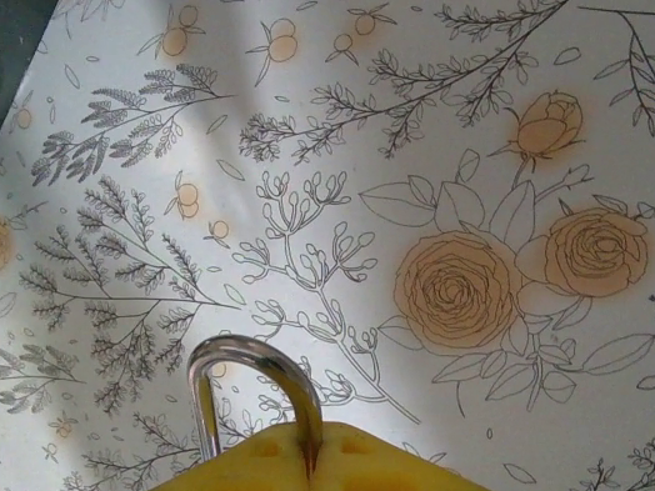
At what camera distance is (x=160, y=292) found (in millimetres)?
200

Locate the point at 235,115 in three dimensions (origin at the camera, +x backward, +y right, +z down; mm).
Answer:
(-184, -35, -49)

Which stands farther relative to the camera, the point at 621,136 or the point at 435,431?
the point at 435,431

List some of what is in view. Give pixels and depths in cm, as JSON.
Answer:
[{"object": "bench", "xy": [461, 151], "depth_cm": 15.7}]

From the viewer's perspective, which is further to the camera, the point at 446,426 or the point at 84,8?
the point at 84,8

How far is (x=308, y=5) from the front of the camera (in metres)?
0.173

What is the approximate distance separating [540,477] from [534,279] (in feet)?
0.205

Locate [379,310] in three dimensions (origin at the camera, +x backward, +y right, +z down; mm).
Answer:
(-168, 18, 22)

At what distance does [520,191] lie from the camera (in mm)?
152

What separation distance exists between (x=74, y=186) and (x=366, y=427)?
0.533 ft

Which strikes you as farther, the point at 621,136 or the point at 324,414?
the point at 324,414

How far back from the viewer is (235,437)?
19.0 cm

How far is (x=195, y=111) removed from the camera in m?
0.190

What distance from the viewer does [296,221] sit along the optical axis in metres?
0.177

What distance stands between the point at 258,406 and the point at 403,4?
0.152 metres

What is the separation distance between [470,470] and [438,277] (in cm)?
6.4

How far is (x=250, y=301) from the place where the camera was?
185 mm

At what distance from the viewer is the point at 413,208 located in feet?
0.536
